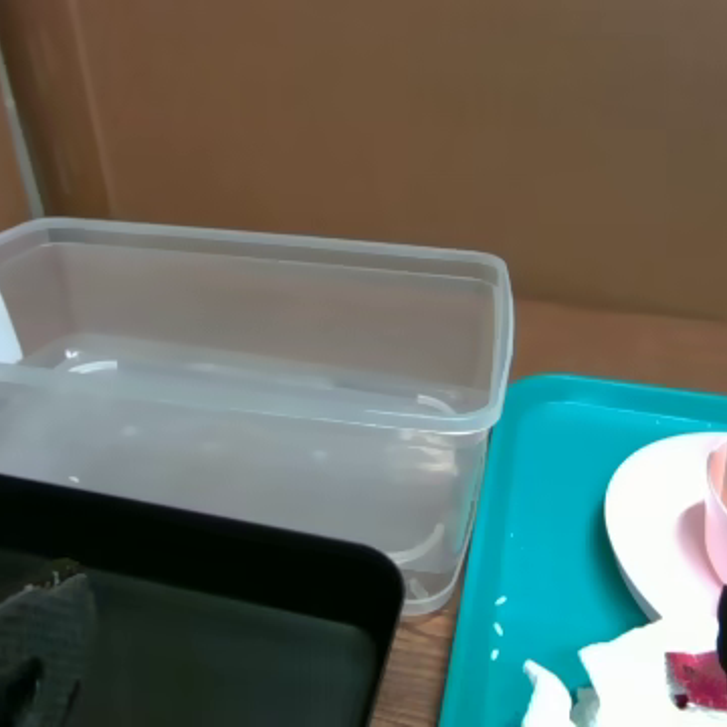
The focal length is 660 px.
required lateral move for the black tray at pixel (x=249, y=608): Left
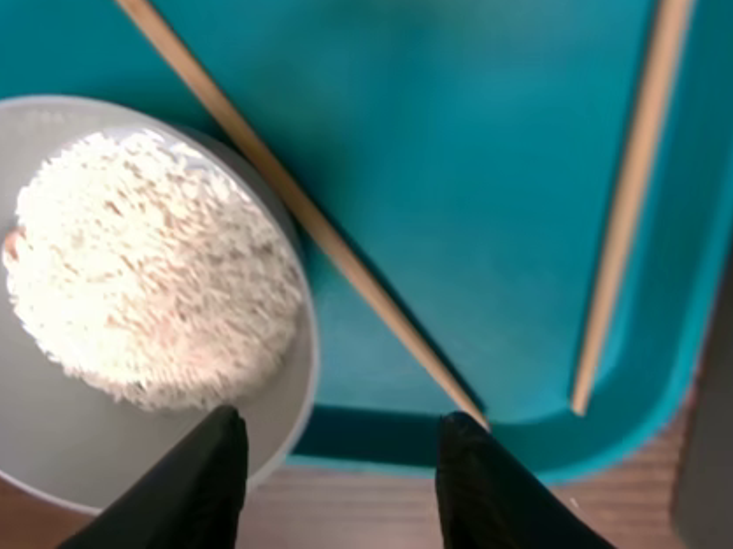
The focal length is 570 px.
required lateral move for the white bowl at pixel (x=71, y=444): Left
